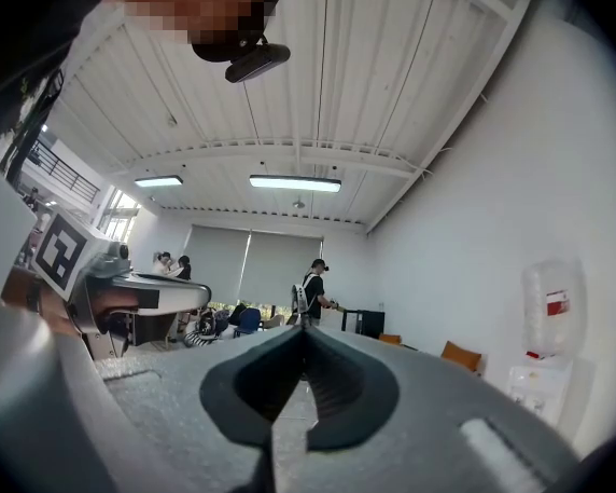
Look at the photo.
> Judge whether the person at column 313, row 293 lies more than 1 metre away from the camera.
Yep
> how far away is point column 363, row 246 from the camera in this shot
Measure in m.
3.84
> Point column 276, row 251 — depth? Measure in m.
4.00
